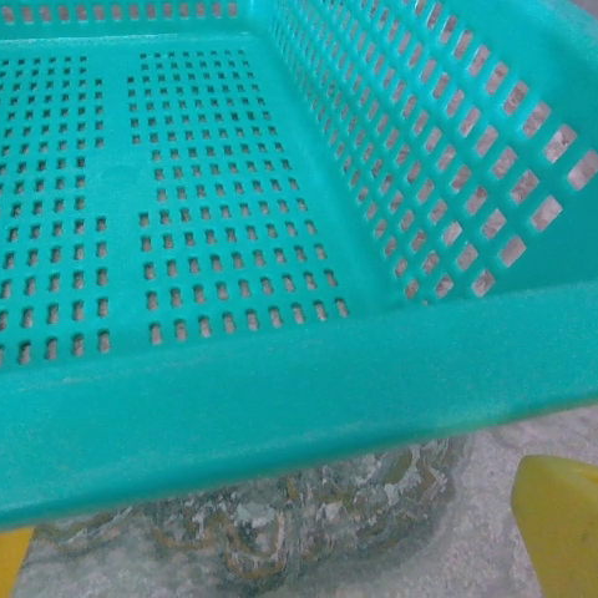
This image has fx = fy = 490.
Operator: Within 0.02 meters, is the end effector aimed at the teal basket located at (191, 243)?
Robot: nope
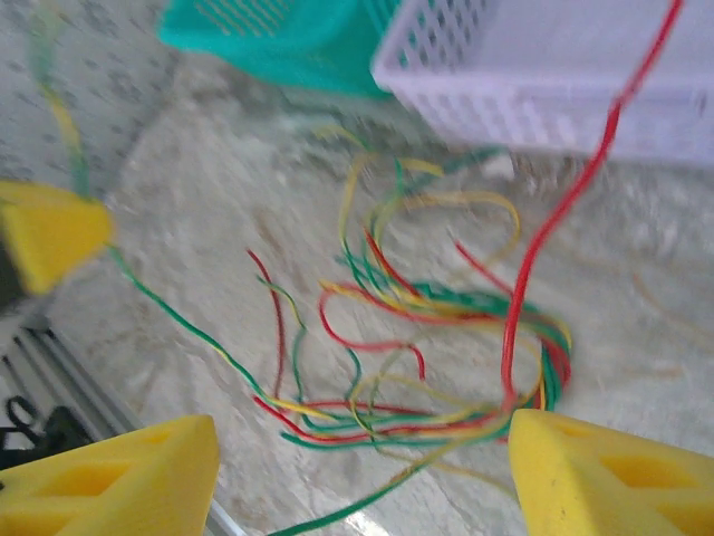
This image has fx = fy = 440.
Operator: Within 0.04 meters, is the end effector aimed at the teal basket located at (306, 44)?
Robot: nope
